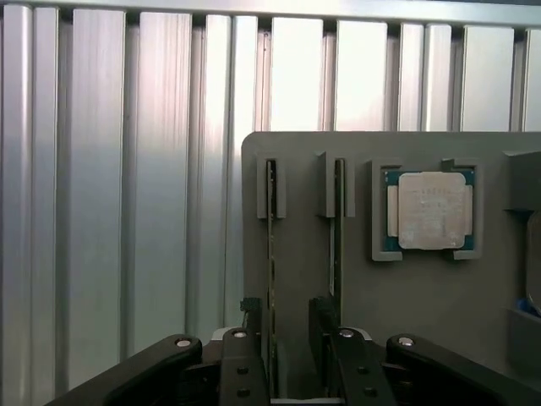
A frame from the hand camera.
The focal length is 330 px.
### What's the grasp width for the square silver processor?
about 1.5 in

